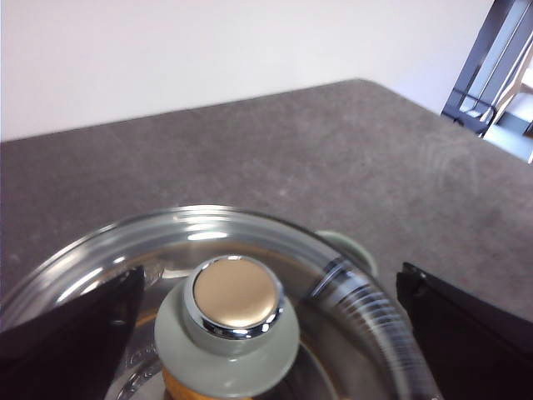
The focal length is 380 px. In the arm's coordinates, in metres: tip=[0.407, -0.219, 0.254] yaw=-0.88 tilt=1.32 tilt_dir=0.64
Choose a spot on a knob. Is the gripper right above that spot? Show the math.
Knob: pixel (227, 327)
Where the gripper would land: (250, 379)
Error right in the picture ≈ -0.013 m
Error up in the picture ≈ 0.011 m
Picture right, in the arm's axes = (cos(yaw), sin(yaw)) = (cos(-0.88), sin(-0.88)) = (0.637, -0.771)
Picture up, in the arm's axes = (-sin(yaw), cos(yaw)) = (0.771, 0.637)
Move = error right * picture right + error up * picture up = -0.013 * (0.637, -0.771) + 0.011 * (0.771, 0.637) = (0.000, 0.017) m
Goal = tip + move = (0.407, -0.219) + (0.000, 0.017) = (0.407, -0.202) m
Length of the move = sqrt(0.000^2 + 0.017^2) = 0.017 m
Lined up (within 0.02 m)? 0.017 < 0.02, so yes
